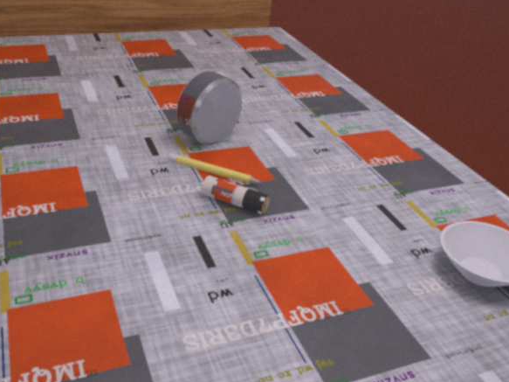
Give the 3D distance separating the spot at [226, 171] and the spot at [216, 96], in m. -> 0.09 m
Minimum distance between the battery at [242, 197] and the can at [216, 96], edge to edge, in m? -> 0.08 m
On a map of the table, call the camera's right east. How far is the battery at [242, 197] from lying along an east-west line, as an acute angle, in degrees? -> 25°
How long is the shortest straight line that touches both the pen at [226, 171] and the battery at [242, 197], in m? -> 0.03 m
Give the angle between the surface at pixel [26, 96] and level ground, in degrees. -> 0°
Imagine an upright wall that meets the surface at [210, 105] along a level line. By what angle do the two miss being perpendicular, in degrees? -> 90°
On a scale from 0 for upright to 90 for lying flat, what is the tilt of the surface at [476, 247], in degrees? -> 44°
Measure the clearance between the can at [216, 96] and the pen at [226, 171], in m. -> 0.03 m
